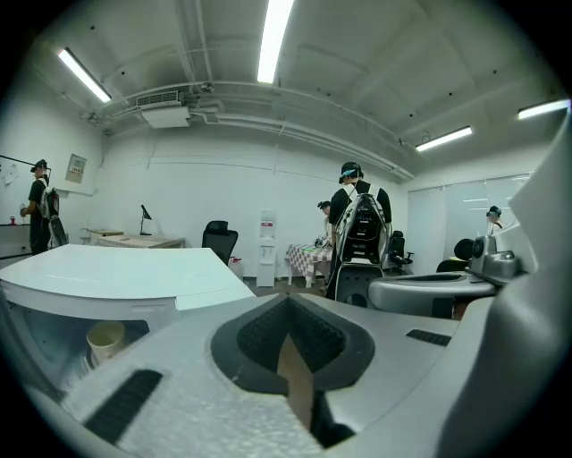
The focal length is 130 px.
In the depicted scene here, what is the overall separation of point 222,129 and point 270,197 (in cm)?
174.3

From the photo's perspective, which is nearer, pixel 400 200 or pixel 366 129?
pixel 366 129

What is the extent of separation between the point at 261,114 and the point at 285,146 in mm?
791

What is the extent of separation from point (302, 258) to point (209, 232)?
1.286 meters

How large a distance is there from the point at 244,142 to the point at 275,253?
7.312 ft

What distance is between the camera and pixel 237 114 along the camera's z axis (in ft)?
5.647

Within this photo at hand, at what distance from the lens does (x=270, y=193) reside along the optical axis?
2.513 meters

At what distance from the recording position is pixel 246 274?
8.053ft

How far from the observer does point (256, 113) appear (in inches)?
80.29

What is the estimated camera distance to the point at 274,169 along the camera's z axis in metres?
2.517

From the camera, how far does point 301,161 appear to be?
264.4 centimetres

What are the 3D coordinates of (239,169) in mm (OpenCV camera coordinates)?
(-879, -1094, 2358)

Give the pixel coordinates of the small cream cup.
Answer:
(105,340)

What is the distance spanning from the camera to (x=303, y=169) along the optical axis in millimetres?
2659

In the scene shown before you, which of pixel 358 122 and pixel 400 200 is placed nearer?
pixel 358 122

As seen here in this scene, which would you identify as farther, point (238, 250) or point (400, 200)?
point (400, 200)

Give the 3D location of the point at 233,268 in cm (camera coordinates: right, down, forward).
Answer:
(-81.7, 64.0, 195.9)

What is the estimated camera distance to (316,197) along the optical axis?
9.016 feet
